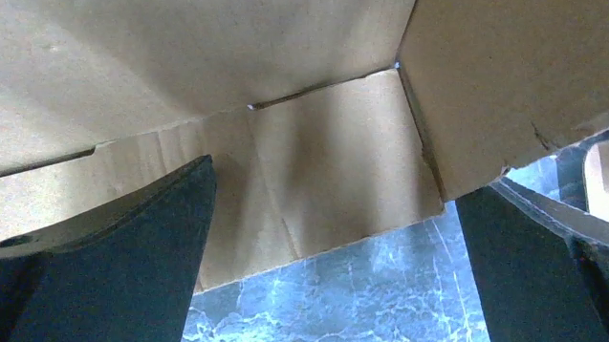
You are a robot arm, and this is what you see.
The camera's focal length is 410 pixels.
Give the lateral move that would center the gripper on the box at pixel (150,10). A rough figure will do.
Left by 4 centimeters
